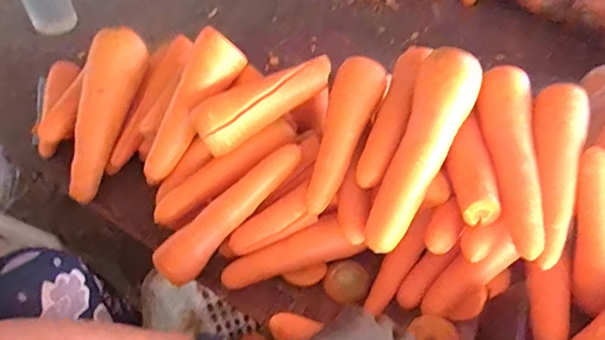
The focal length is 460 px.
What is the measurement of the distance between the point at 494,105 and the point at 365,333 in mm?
272

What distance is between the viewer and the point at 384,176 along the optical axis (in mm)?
477

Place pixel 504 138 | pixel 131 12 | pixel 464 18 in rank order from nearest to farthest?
pixel 504 138 → pixel 464 18 → pixel 131 12

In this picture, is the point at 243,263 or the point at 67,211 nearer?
the point at 243,263

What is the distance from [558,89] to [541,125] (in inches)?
1.96

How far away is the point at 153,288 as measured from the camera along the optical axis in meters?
0.628

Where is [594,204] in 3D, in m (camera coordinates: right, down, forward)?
(0.294, 0.035, 0.455)

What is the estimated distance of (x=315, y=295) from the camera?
1.730ft

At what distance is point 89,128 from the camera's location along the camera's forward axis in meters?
0.619

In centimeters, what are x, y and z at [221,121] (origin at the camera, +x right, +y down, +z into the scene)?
(-9.1, -5.4, 51.7)

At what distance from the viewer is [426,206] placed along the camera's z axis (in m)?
0.510

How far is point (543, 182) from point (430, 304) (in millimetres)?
174

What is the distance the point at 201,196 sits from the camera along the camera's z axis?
0.554 metres

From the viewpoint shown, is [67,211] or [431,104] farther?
[67,211]

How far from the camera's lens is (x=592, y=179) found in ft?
1.486

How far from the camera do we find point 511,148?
1.512 feet

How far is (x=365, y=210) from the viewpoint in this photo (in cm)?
47.8

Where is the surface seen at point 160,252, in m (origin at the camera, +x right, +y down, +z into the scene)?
(-0.160, 0.093, 0.518)

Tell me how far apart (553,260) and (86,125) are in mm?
578

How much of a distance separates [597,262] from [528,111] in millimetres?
170

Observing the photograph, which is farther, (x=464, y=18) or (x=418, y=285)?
(x=464, y=18)

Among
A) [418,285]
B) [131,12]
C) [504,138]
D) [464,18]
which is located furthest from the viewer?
[131,12]

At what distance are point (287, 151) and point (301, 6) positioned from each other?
560 mm
